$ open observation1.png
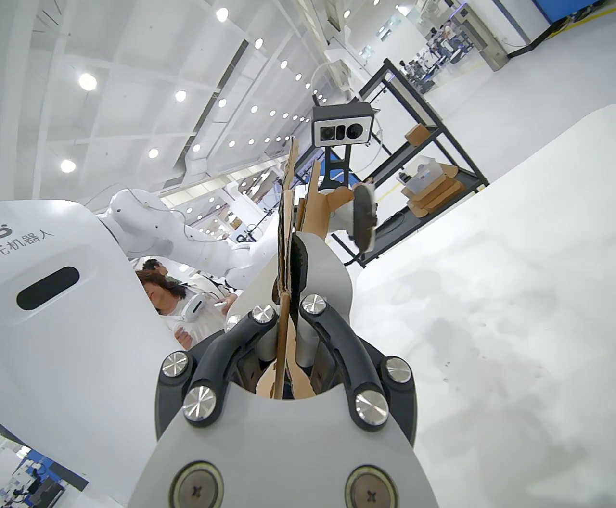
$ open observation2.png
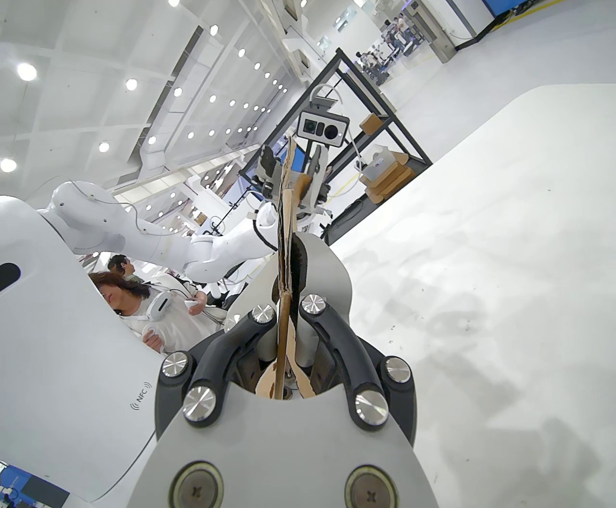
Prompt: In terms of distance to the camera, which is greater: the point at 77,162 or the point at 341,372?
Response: The point at 77,162

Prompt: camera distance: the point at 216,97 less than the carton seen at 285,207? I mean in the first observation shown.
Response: No

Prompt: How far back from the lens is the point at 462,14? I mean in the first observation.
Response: Roughly 2.77 m

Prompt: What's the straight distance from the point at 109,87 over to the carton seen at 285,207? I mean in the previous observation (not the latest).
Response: Roughly 3.72 m

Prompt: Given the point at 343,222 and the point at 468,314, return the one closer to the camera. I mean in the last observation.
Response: The point at 468,314

